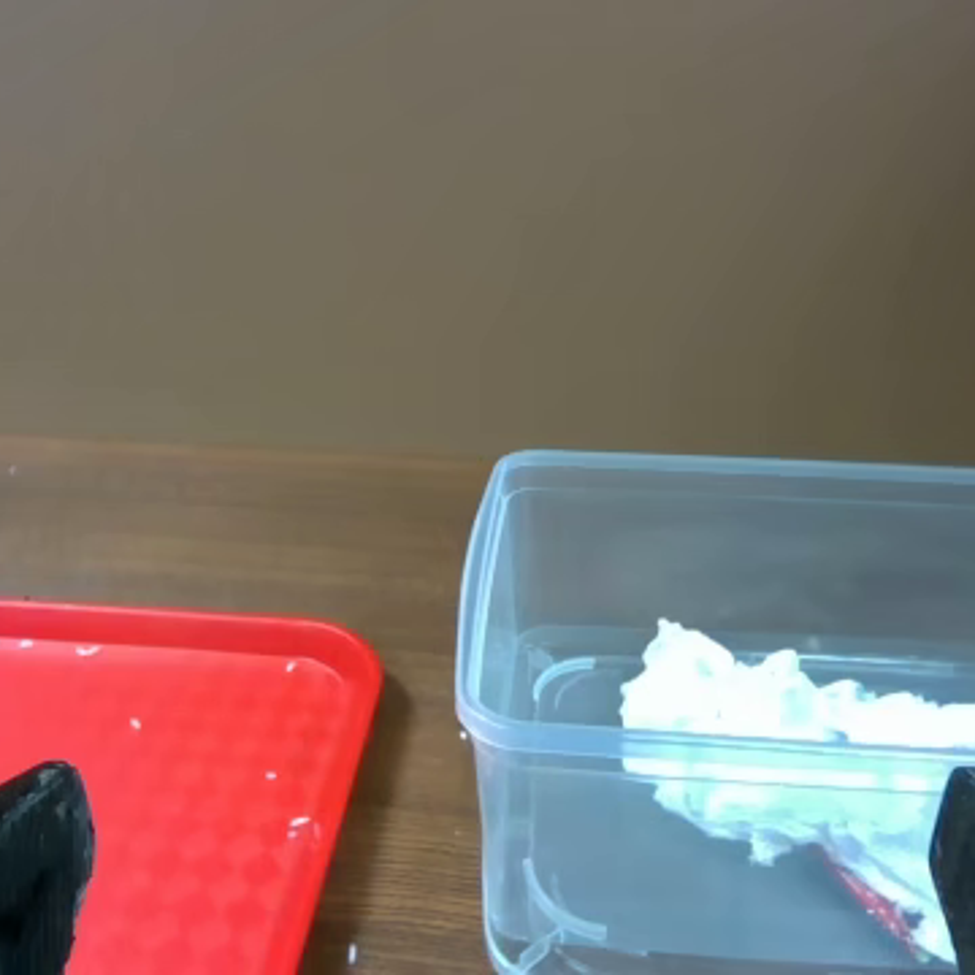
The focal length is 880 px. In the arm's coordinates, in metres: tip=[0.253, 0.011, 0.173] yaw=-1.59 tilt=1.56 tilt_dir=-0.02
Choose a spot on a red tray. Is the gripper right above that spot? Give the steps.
Red tray: pixel (9, 732)
Spot straight below the gripper: below the image
Error right in the image ≈ -0.209 m
Error up in the image ≈ 0.215 m
Image right, in the arm's axes = (cos(yaw), sin(yaw)) = (cos(-1.59), sin(-1.59)) = (-0.019, -1.000)
Image up, in the arm's axes = (-sin(yaw), cos(yaw)) = (1.000, -0.019)
Move = error right × image right + error up × image up = -0.209 × (-0.019, -1.000) + 0.215 × (1.000, -0.019) = (0.219, 0.205) m
Goal = tip + move = (0.253, 0.011) + (0.219, 0.205) = (0.472, 0.216) m
Length of the move = √(0.219² + 0.205²) = 0.300 m
Lined up (within 0.02 m)? 0.300 ≥ 0.02, so no
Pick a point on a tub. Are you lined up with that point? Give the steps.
Tub: pixel (876, 543)
Spot straight below the gripper: below the image
Error right in the image ≈ 0.167 m
Error up in the image ≈ 0.281 m
Image right, in the arm's axes = (cos(yaw), sin(yaw)) = (cos(-1.59), sin(-1.59)) = (-0.019, -1.000)
Image up, in the arm's axes = (-sin(yaw), cos(yaw)) = (1.000, -0.019)
Move = error right × image right + error up × image up = 0.167 × (-0.019, -1.000) + 0.281 × (1.000, -0.019) = (0.278, -0.172) m
Goal = tip + move = (0.253, 0.011) + (0.278, -0.172) = (0.531, -0.161) m
Length of the move = √(0.278² + (-0.172)²) = 0.327 m
Lined up (within 0.02 m)? 0.327 ≥ 0.02, so no
